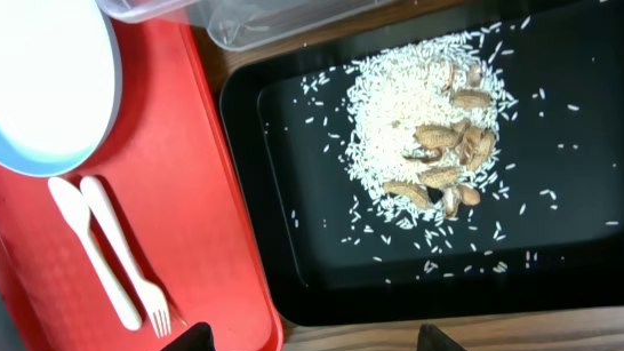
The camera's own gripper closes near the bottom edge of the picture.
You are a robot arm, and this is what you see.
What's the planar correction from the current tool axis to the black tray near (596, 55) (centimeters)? right by 16.6 centimeters / up by 6.1 centimeters
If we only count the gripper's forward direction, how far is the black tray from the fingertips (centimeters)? 16.4 centimeters
